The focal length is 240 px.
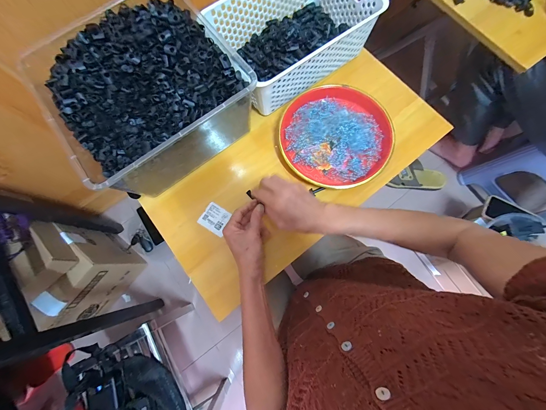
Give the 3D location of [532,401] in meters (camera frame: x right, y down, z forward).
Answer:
(0.156, 0.118, 0.145)

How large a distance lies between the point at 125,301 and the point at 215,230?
73.2cm

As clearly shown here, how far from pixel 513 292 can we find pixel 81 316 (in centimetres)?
104.6

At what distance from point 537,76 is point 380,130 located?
1.539 ft

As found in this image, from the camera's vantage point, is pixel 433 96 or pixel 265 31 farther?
pixel 433 96

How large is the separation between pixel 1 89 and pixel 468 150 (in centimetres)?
134.4

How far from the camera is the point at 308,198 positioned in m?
0.372

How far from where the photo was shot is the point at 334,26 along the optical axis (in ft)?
1.805

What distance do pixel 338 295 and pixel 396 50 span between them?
100.3cm

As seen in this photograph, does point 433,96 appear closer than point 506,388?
No

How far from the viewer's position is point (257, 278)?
385mm

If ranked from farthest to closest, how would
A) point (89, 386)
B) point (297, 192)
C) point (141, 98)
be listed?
1. point (89, 386)
2. point (141, 98)
3. point (297, 192)

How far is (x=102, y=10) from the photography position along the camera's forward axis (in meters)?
0.422

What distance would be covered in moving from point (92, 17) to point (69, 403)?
2.672 feet

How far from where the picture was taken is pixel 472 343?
7.59 inches

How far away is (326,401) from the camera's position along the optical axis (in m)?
0.235

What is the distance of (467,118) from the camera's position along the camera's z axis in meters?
0.808

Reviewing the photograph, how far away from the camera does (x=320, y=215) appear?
14.69 inches

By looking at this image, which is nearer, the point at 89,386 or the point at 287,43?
the point at 287,43

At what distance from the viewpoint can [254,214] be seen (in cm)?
40.5

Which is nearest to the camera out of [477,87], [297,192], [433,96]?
[297,192]

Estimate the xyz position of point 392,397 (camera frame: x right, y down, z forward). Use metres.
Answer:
(0.098, 0.157, 0.197)

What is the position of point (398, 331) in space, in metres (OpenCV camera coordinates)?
(0.123, 0.124, 0.236)
